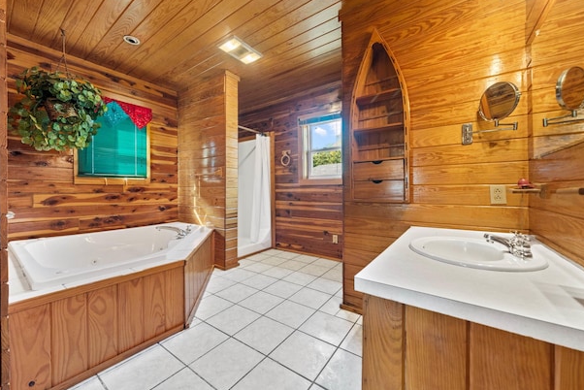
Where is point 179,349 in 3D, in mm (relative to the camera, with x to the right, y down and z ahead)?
(-717, 991, 1465)

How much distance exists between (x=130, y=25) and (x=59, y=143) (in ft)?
3.92

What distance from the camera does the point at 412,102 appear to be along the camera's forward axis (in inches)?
62.8

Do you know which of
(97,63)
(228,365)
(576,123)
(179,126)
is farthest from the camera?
(179,126)

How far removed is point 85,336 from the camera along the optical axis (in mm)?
1253

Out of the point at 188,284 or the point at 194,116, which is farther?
the point at 194,116

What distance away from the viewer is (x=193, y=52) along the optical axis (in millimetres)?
2386

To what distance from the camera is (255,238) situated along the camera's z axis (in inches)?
140

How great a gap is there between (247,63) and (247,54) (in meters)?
0.18

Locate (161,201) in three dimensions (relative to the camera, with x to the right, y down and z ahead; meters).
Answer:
(-1.79, 0.09, 3.15)

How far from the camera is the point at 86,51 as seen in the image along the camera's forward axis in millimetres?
2347

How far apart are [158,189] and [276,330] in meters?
2.49

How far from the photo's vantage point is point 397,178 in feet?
5.32

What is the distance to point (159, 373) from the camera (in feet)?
4.20

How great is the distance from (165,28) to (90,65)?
1.20 meters

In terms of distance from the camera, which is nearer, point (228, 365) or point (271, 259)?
point (228, 365)

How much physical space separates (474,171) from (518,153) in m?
0.21

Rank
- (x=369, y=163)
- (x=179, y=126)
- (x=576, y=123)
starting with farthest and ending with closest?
(x=179, y=126) → (x=369, y=163) → (x=576, y=123)

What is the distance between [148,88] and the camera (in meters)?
3.01

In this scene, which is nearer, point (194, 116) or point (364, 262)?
point (364, 262)

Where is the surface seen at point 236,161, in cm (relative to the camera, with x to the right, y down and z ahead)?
(-71, -42, 293)

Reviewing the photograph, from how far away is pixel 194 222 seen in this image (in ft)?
10.3

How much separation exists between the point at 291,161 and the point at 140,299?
2545 millimetres
